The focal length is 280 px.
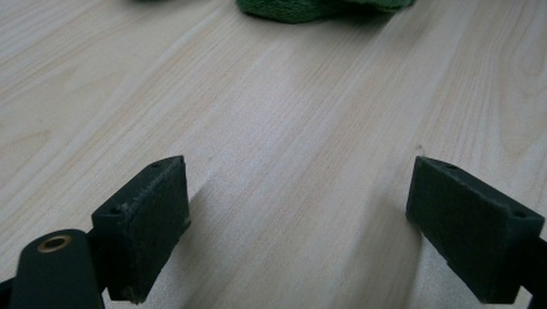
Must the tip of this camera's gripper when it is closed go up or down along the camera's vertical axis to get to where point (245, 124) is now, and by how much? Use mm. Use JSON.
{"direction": "up", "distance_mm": 21}

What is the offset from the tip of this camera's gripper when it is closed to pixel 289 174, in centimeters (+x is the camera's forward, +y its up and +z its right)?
(-0.3, 0.0, -0.3)

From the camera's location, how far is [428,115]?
124 millimetres

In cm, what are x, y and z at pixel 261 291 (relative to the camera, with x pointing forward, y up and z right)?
(9.2, -4.5, -0.4)

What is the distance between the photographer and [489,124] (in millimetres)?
122

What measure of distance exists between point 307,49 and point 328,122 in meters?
0.046

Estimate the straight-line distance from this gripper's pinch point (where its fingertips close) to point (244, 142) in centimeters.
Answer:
2.6

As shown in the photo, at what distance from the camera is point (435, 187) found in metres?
0.076

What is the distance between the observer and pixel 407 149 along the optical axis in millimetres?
116

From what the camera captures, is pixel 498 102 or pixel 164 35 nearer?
pixel 498 102

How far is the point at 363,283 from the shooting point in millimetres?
93

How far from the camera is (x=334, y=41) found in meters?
0.146

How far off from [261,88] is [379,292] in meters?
0.096

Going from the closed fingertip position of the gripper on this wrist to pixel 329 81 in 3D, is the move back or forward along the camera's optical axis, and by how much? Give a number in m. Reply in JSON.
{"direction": "forward", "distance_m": 0.020}

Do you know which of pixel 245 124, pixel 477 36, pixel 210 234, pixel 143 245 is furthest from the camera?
pixel 477 36

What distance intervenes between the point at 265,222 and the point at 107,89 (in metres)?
0.098

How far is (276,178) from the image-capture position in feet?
0.362

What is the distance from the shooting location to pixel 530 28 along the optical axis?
0.493ft

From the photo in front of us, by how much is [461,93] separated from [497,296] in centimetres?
10.0

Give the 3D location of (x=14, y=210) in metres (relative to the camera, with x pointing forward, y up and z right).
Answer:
(0.104, -0.021, -0.097)

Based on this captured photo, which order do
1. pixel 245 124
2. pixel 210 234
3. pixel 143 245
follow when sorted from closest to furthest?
pixel 143 245
pixel 210 234
pixel 245 124

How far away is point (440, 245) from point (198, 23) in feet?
0.496

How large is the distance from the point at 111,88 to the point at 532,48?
0.694ft

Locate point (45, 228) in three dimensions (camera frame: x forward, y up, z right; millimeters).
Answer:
(101, -27, -83)

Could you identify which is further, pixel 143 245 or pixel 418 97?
pixel 418 97

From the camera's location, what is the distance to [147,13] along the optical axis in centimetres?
15.7

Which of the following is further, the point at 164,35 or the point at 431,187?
the point at 164,35
